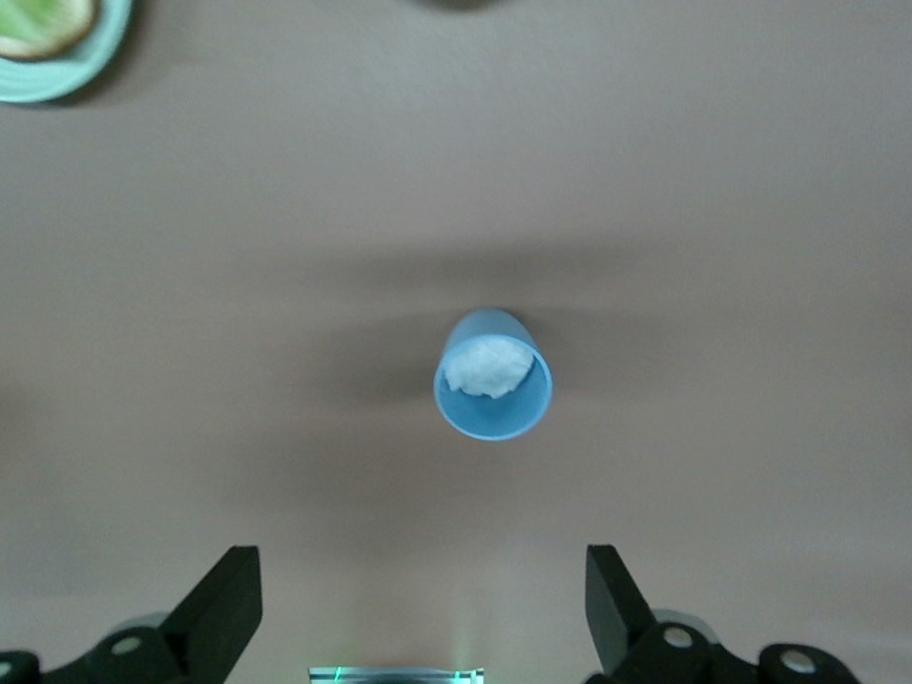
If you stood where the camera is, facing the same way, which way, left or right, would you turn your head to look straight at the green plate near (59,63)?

left

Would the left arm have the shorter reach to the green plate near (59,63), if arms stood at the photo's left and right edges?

yes

